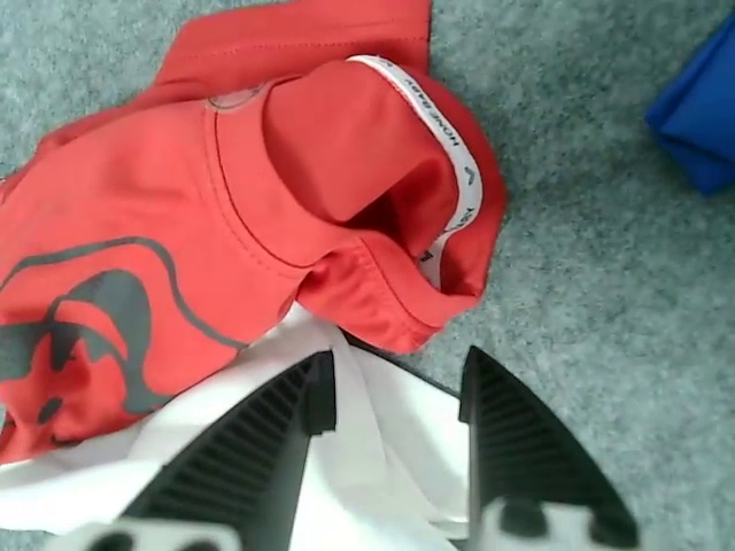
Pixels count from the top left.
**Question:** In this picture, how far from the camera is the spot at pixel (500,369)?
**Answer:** about 0.118 m

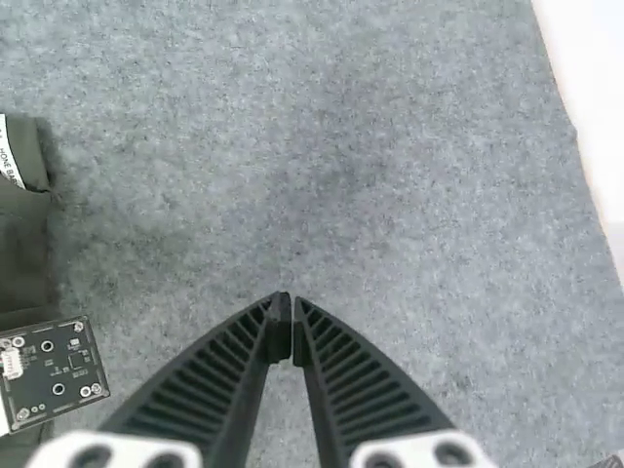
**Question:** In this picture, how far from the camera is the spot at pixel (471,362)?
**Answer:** about 0.371 m

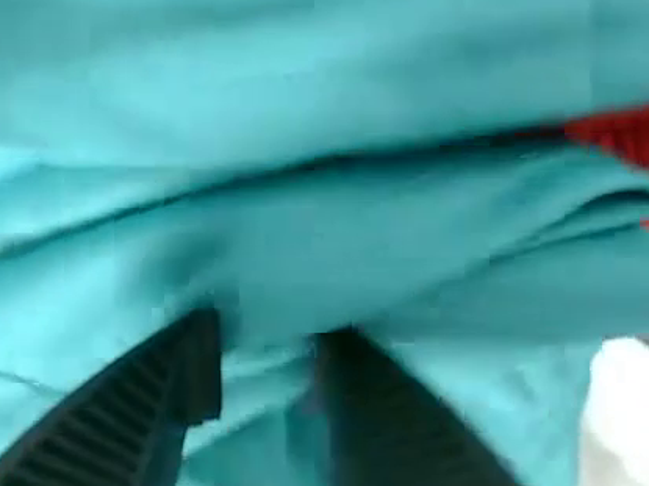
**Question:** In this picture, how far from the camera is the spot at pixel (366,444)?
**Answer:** about 0.097 m

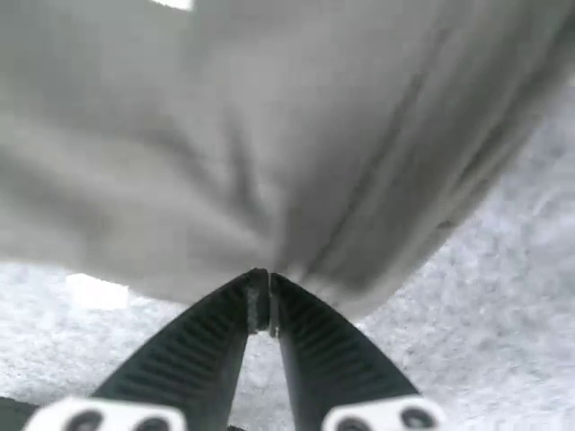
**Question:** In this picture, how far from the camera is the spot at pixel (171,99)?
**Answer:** about 0.117 m

